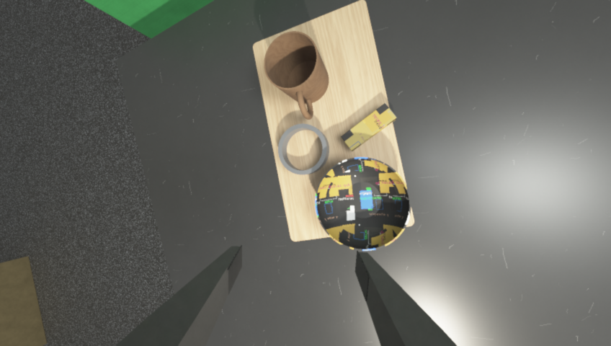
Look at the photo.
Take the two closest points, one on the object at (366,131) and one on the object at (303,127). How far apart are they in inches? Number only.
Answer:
1.0
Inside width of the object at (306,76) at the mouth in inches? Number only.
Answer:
3.2
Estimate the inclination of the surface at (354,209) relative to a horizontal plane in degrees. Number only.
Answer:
0
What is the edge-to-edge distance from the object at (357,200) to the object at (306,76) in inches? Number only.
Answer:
3.5
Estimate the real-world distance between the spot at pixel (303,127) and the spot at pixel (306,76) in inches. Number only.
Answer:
3.9
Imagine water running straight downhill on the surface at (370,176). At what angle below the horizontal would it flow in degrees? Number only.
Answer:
40
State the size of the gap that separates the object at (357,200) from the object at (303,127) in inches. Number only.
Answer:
1.1
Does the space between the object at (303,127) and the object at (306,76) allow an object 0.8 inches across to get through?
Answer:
Nope.
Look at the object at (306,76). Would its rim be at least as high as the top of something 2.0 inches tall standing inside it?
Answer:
Yep.
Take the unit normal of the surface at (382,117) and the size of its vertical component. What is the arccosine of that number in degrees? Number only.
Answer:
0
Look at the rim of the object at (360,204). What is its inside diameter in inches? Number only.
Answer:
5.5
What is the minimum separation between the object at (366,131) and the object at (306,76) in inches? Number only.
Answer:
2.3
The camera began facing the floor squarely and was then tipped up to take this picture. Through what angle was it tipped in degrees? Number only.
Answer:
17
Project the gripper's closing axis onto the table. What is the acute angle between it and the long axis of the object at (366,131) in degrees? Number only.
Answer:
39
